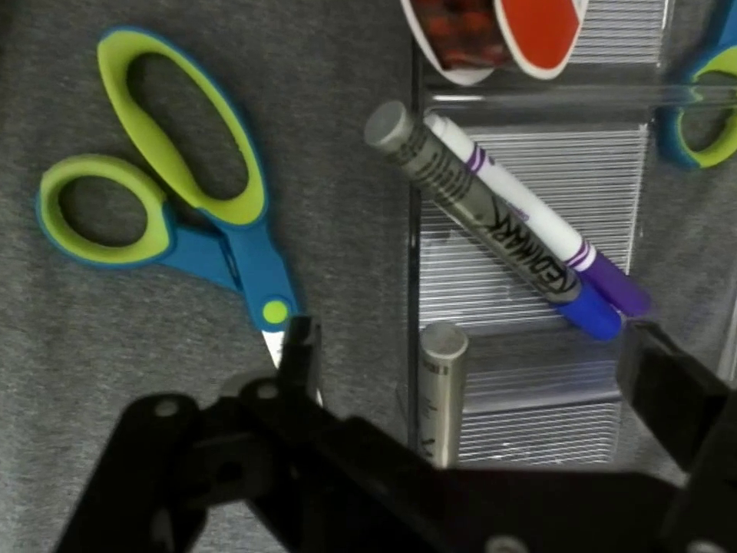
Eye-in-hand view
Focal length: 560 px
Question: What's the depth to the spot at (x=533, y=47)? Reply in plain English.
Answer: I'd estimate 15.8 cm.

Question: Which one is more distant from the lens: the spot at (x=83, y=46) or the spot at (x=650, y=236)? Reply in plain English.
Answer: The spot at (x=650, y=236).

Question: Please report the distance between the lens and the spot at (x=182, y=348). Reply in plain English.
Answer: Estimated at 23.7 cm.

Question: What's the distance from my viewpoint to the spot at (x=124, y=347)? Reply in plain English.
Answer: About 23.2 cm from the camera.

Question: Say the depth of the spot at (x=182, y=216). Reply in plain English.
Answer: That's 21.8 cm.

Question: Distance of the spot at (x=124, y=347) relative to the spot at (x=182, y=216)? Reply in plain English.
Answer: About 6.1 cm.

